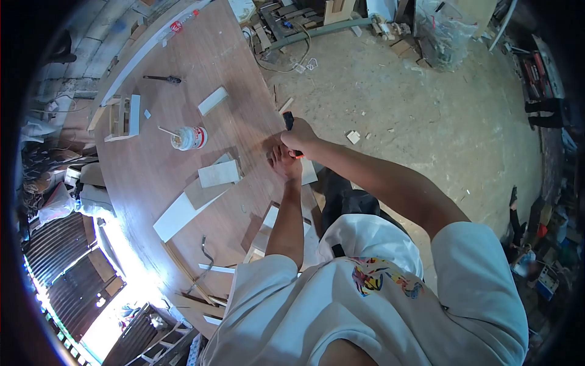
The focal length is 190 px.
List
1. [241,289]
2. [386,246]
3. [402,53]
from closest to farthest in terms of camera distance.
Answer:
[241,289], [386,246], [402,53]

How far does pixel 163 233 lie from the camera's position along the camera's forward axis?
0.71 metres

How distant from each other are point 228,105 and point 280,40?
1.00 m

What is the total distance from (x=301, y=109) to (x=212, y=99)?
808 millimetres

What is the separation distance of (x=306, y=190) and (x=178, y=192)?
53.6 centimetres

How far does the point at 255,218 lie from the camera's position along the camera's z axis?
26.34 inches

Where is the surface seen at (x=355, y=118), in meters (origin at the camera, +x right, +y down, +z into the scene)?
(0.384, -0.518, 1.262)

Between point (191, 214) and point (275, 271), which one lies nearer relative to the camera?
point (275, 271)

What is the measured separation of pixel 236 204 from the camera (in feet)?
2.18

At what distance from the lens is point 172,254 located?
0.76 meters

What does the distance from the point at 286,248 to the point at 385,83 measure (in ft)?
4.57

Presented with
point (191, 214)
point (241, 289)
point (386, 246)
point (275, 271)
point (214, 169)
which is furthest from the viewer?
point (191, 214)

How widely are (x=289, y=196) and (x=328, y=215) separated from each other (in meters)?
0.13

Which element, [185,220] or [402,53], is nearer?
[185,220]

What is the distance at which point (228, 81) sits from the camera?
544 mm

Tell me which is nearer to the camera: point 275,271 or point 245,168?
point 275,271

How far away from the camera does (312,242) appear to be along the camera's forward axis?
0.67 metres

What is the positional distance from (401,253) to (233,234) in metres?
0.60

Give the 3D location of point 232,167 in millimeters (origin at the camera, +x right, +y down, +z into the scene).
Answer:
(-227, -70, 575)

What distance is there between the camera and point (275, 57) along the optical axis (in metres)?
1.16

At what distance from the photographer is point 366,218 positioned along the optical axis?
49.7cm

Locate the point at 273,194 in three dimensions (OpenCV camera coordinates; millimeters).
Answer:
(-101, 17, 642)

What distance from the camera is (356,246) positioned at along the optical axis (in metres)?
0.44
